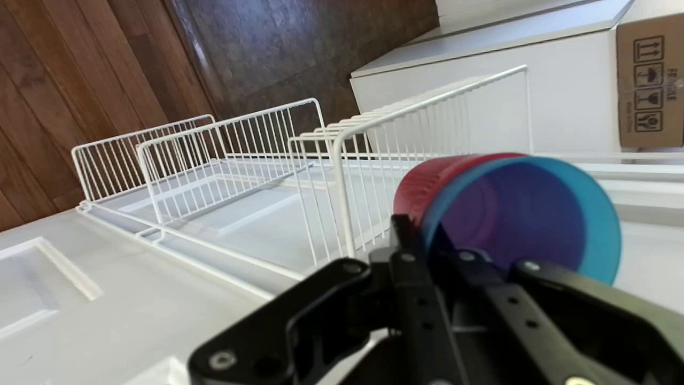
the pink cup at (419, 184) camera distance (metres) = 0.178
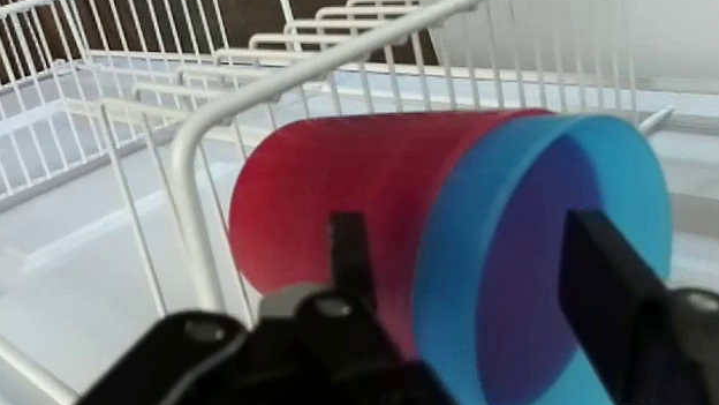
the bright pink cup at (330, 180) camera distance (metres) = 0.205
